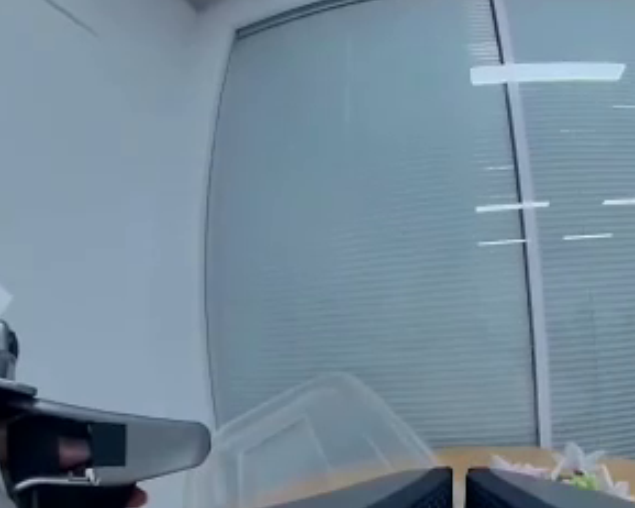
Prompt: For my depth test, please say which of the point at 249,86 and the point at 543,155 is the farther object.
Response: the point at 249,86

Prompt: How far does the camera sit from the point at 352,12?
Response: about 118.1 cm

Prompt: depth of the point at 436,115
Response: about 94.6 cm

Prompt: How far does the camera sit from the point at 258,286?
Response: about 112.0 cm

Prompt: Let me know the depth of the point at 517,383.
Response: about 70.8 cm

Prompt: The point at 548,458 — depth?
Response: about 52.5 cm

